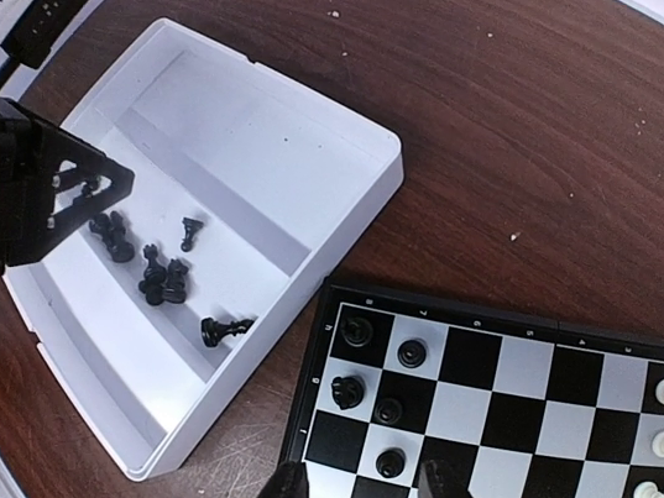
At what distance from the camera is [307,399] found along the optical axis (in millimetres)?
231

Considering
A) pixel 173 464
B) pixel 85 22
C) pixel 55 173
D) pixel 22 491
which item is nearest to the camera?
pixel 55 173

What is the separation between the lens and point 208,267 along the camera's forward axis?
0.934 ft

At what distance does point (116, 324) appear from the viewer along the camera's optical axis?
0.946 feet

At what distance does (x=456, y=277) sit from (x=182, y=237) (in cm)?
19.5

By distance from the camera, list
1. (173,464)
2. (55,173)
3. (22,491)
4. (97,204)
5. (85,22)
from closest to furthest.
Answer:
1. (55,173)
2. (97,204)
3. (173,464)
4. (22,491)
5. (85,22)

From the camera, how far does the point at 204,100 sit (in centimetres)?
33.5

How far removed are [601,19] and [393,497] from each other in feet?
1.369

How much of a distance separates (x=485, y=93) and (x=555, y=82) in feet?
0.200

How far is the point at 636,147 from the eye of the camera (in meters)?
0.247

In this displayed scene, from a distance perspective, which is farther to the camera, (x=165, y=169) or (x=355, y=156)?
(x=165, y=169)

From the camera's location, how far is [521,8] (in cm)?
30.6

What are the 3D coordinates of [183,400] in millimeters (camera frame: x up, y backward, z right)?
(-102, -259, -101)

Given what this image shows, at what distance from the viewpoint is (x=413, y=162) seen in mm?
280

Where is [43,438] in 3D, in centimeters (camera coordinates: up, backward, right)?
(-16.1, -28.0, -25.3)

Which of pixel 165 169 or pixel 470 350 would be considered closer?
pixel 470 350

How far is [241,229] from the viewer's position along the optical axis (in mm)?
288

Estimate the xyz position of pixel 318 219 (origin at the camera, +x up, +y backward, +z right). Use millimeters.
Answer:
(20, -278, -9)

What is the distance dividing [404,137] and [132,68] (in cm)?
25.6

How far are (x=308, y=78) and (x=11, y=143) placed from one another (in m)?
0.240

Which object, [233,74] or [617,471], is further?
[233,74]

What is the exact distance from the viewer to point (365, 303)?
242mm

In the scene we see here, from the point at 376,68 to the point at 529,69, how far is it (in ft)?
0.403
